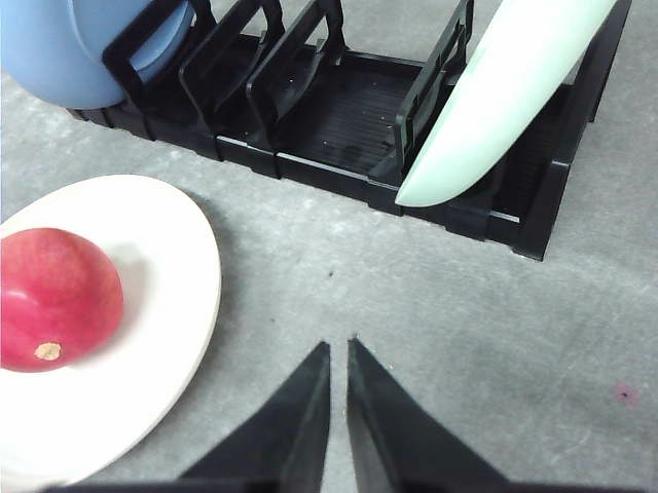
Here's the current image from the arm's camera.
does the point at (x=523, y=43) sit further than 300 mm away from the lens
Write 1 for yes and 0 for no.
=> 0
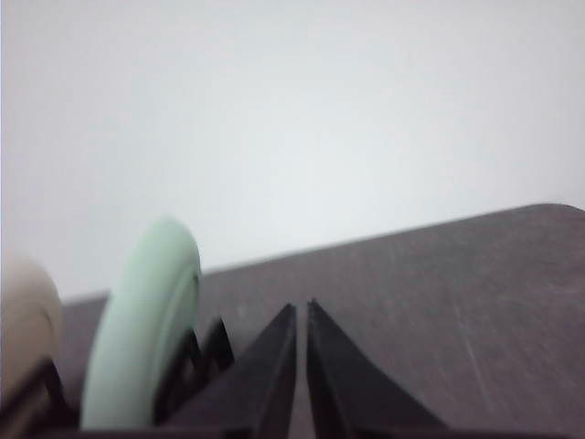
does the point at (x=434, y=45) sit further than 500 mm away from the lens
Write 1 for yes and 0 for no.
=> 1
